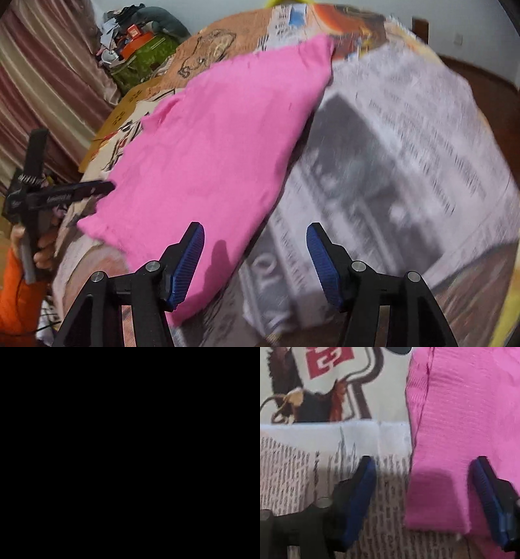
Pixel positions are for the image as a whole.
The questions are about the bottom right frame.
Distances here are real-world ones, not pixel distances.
pixel [397, 350] distance from pixel [277, 498]: 5.4 inches
pixel [456, 432] distance from pixel [396, 462]: 1.5 inches
pixel [334, 365] distance from pixel [378, 485]: 3.6 inches
depth reading for pixel [277, 498]: 5.3 inches
pixel [378, 485] distance to camera: 5.0 inches
